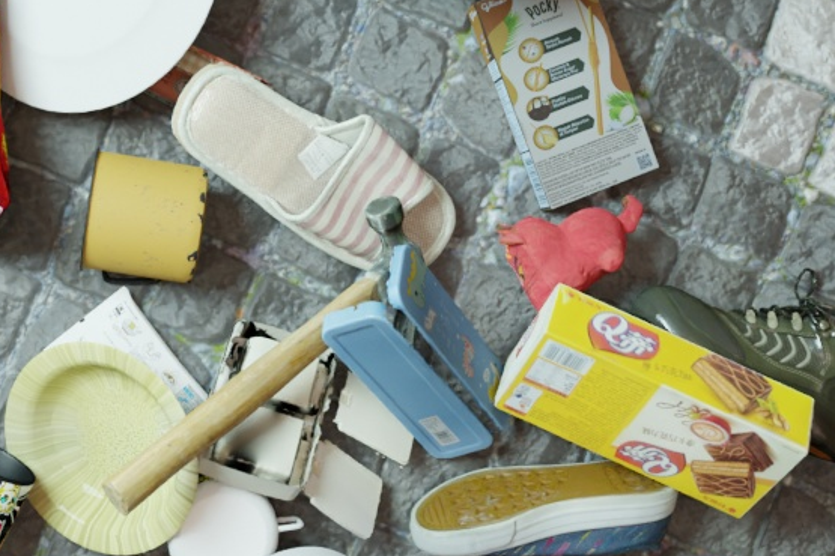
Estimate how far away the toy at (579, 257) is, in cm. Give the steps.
Edge pixels: (507, 260), (644, 208)
Real size across the line of sight ≈ 12.3 cm
Size in the image = √((644 − 507)² + (260 − 208)²) = 147 px
Focal length ≈ 1380 px
Depth = focal length × real size ÷ size in the image = 1380 × 12.3 ÷ 147 = 115.5 cm
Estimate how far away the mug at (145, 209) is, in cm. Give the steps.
Edge pixels: (145, 157), (126, 278)
Real size across the line of sight ≈ 10.2 cm
Size in the image = √((145 − 126)² + (278 − 157)²) = 122 px
Depth = focal length × real size ÷ size in the image = 1380 × 10.2 ÷ 122 = 115.4 cm
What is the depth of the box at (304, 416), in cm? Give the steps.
Edge pixels: (213, 380), (410, 457)
Real size across the line of sight ≈ 17.8 cm
Size in the image = √((410 − 213)² + (457 − 380)²) = 212 px
Depth = focal length × real size ÷ size in the image = 1380 × 17.8 ÷ 212 = 115.9 cm
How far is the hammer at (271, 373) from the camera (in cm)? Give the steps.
Edge pixels: (403, 215), (122, 511)
Real size across the line of sight ≈ 32.4 cm
Size in the image = √((403 − 122)² + (511 − 215)²) = 408 px
Depth = focal length × real size ÷ size in the image = 1380 × 32.4 ÷ 408 = 109.6 cm
